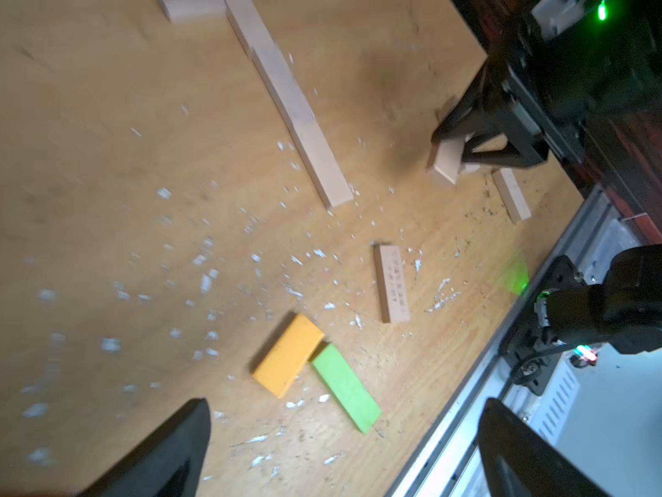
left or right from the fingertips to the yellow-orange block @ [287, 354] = left
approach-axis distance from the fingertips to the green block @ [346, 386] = 11.0 cm
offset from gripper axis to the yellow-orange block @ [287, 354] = left 4.2 cm and down 8.7 cm
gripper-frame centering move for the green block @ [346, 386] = right 0.8 cm and down 12.2 cm
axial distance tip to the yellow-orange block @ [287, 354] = 11.1 cm
